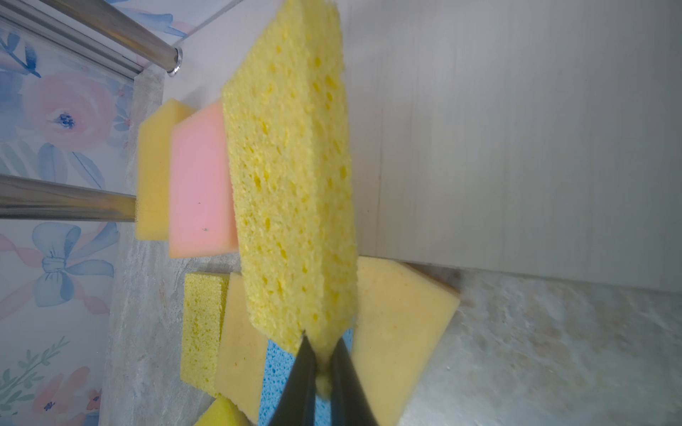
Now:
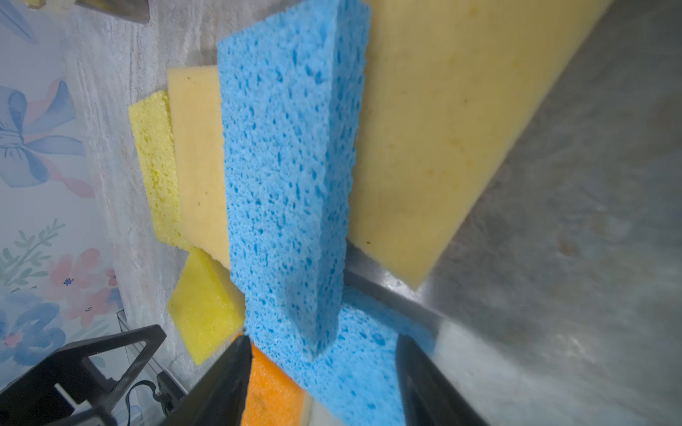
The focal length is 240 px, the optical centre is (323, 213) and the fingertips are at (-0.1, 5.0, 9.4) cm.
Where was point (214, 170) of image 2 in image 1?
[255, 346]
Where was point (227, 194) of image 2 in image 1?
[266, 370]
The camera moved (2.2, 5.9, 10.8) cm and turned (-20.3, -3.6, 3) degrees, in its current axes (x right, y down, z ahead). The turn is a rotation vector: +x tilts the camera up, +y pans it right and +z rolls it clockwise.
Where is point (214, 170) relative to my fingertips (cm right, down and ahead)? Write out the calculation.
In image 1: (255, 346)
Lens distortion: small, but non-square pixels can throw off triangulation
Estimated depth ~ 14.9 cm
Right of the camera ~ -6.7 cm
Down from the camera ~ -2.5 cm
From the fingertips = (right, down, depth) - fingertips = (-6.7, -2.5, 14.9) - (-0.1, 5.0, 9.4) = (-6.6, -7.5, 5.5) cm
Would closing now pinch that exact spot? no
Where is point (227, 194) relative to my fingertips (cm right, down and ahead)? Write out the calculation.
In image 1: (266, 370)
Lens distortion: small, but non-square pixels can throw off triangulation
Estimated depth ~ 13.1 cm
Right of the camera = (x - centre x) * depth / focal length = (227 - 323) * 13.1 / 240 = -5.2 cm
Down from the camera = (y - centre y) * depth / focal length = (194 - 213) * 13.1 / 240 = -1.0 cm
From the fingertips = (right, down, depth) - fingertips = (-5.2, -1.0, 13.1) - (-0.1, 5.0, 9.4) = (-5.1, -6.0, 3.7) cm
Would closing now pinch that exact spot? no
